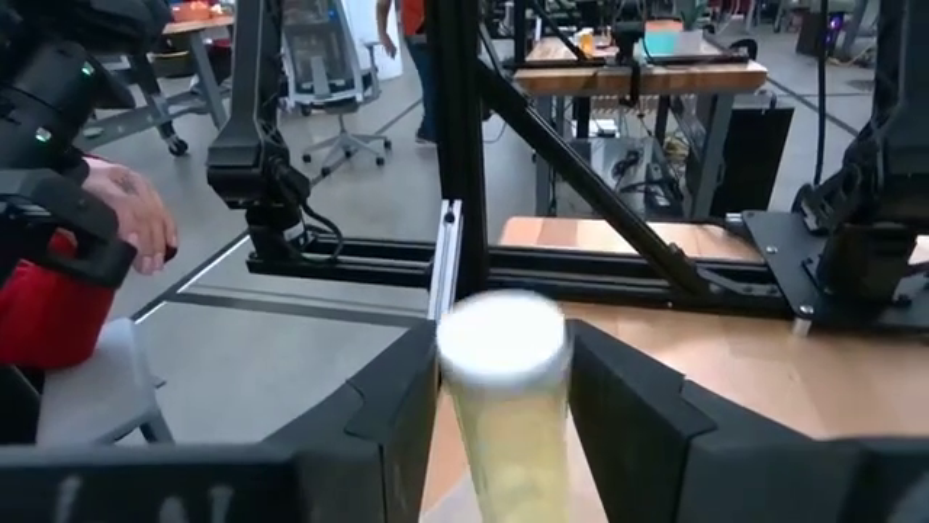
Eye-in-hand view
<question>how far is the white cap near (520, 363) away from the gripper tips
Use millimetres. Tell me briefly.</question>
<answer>From the fingertips, the distance to the white cap near (520, 363) comes to 17 millimetres.</answer>
